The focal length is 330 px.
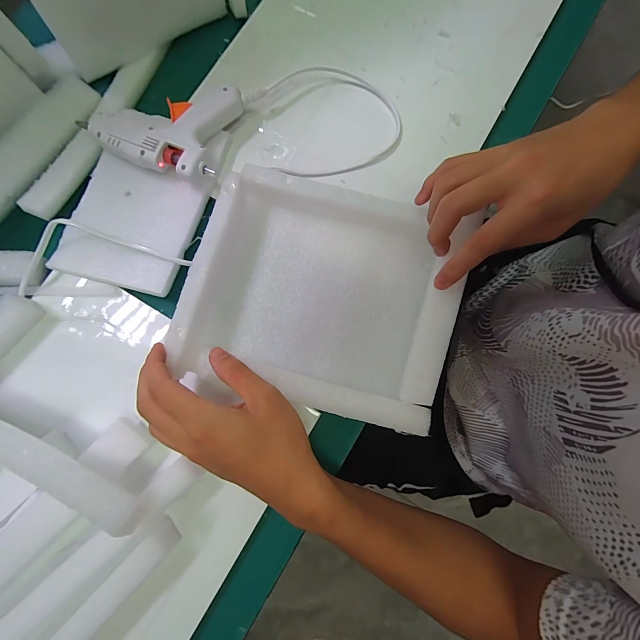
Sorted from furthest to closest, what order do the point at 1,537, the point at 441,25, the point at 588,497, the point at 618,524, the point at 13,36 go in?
1. the point at 441,25
2. the point at 13,36
3. the point at 1,537
4. the point at 588,497
5. the point at 618,524

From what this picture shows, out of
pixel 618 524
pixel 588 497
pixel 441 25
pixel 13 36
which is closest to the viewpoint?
pixel 618 524

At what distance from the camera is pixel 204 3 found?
1.209 ft

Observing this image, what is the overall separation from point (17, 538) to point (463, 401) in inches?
16.95

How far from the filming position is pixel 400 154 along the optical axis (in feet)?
1.16

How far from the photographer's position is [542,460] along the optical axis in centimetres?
27.6

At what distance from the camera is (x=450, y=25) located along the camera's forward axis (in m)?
0.37

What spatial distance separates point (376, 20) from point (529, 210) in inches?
12.92

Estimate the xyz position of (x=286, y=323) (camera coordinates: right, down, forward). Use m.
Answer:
(-0.030, 0.003, 0.292)

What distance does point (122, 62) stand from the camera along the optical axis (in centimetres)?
36.4

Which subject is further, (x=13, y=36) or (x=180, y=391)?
(x=13, y=36)

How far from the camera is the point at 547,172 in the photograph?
0.20 metres

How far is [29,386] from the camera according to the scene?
0.30m

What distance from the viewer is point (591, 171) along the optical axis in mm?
205

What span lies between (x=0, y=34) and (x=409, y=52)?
39.9 cm

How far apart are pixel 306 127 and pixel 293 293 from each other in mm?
191

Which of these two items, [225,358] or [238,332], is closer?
[225,358]

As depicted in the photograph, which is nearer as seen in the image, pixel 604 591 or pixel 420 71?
pixel 604 591

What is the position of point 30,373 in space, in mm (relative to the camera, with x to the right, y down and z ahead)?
(-271, 50, 305)

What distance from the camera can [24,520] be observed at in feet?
0.87

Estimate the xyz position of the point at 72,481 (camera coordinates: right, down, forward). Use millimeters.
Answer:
(-174, 114, 229)

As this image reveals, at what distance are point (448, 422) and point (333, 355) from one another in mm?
217

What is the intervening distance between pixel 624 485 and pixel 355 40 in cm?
46.9
